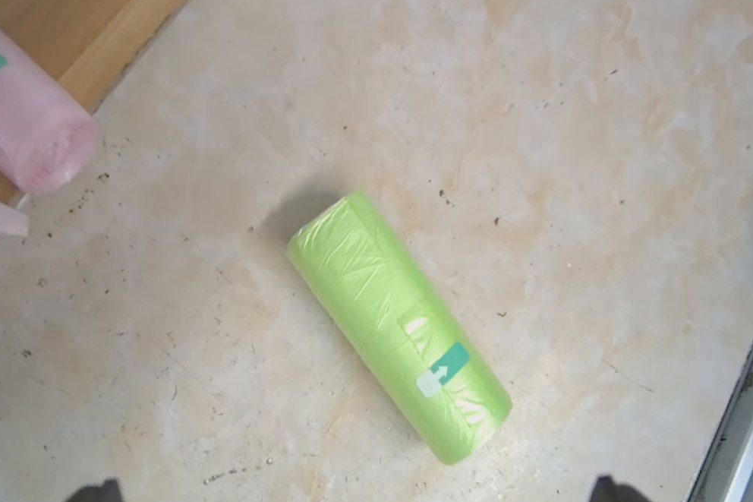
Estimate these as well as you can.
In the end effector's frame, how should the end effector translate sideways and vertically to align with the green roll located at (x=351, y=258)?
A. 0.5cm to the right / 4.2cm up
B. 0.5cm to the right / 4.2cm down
B. 0.5cm to the right / 4.2cm down
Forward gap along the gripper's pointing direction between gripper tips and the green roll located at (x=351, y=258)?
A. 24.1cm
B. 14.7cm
B. 14.7cm
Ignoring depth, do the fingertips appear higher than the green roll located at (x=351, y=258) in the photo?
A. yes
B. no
B. no
